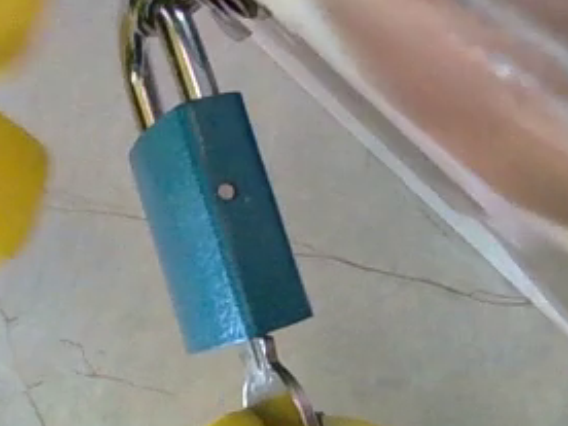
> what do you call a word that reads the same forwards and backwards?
it's called a palindrome, like "level".
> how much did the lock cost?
i can't tell its price from a photo.
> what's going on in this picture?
a teal padlock with a key in the bottom hangs by its metal shackle in front of a pale, cracked surface, with yellow gripper parts at the edges.
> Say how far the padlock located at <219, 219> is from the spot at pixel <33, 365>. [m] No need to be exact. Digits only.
0.07
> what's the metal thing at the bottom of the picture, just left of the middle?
a key, it looks like
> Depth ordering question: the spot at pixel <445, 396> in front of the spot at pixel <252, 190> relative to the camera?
no
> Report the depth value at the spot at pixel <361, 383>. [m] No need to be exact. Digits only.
0.12
